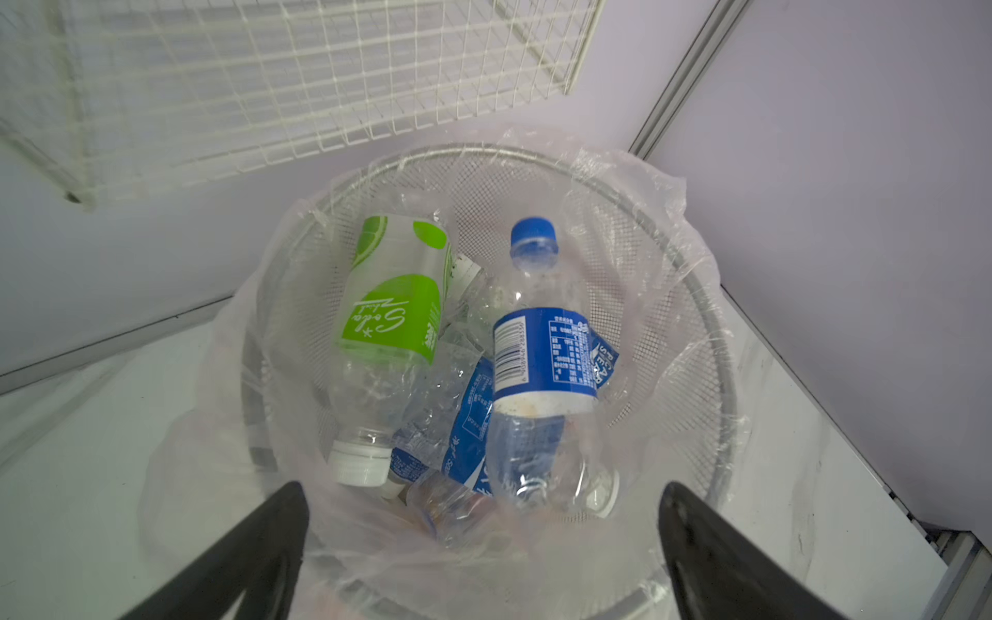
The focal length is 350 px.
In the left-right direction, how far is the green-label bottle near [395, 316] from the fingers?
4.7 centimetres left
By how much should the gripper move forward to bring its tips level with the green-label bottle near [395, 316]?
approx. 10.5 centimetres
